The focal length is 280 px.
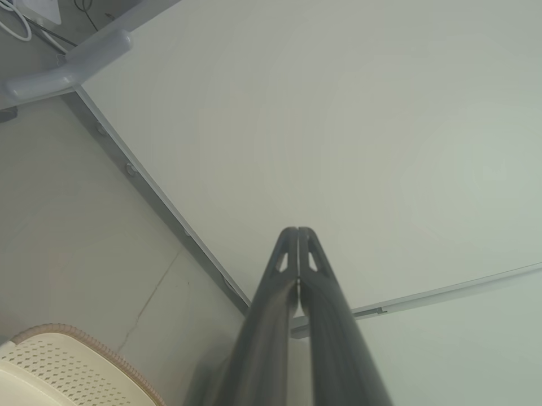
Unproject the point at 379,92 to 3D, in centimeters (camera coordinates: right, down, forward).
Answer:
(22.5, -23.1, 55.4)

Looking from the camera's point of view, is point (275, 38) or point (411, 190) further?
point (411, 190)

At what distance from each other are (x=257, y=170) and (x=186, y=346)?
20.10 inches

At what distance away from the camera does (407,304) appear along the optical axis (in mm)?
871

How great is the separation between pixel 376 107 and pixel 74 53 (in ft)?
2.082

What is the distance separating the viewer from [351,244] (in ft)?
2.561

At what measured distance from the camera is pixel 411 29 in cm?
48.9

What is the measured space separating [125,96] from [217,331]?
703mm

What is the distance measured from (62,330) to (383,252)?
73.3cm

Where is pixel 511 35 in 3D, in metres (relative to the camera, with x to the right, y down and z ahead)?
(0.445, -0.315, 0.456)

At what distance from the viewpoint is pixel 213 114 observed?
63.0 cm

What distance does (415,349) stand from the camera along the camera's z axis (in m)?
0.952

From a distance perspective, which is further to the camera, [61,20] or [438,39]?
[61,20]

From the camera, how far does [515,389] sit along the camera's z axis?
3.300 feet

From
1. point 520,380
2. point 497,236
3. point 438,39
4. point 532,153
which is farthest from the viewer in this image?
point 520,380

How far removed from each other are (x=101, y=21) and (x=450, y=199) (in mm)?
1156

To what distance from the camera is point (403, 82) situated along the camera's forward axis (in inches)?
21.19

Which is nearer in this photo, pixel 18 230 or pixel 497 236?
pixel 18 230

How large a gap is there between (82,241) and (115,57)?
1.259 feet

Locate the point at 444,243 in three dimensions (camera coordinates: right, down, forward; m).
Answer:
(0.497, 0.117, 0.730)

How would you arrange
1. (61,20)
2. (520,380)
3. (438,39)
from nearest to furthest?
1. (438,39)
2. (61,20)
3. (520,380)

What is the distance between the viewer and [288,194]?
0.716 metres

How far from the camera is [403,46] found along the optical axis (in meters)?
0.505
